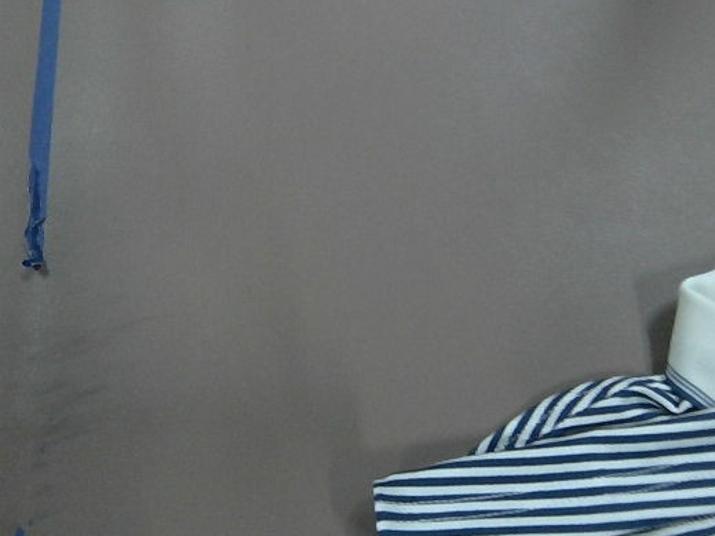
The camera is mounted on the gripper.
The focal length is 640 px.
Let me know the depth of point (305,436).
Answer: 26 centimetres
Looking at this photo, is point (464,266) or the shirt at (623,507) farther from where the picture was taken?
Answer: point (464,266)
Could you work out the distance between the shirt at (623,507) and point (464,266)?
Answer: 11 centimetres
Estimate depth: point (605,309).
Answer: 27 centimetres
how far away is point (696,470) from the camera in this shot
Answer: 24 centimetres
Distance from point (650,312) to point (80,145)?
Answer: 27 centimetres
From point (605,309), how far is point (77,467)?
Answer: 23 centimetres
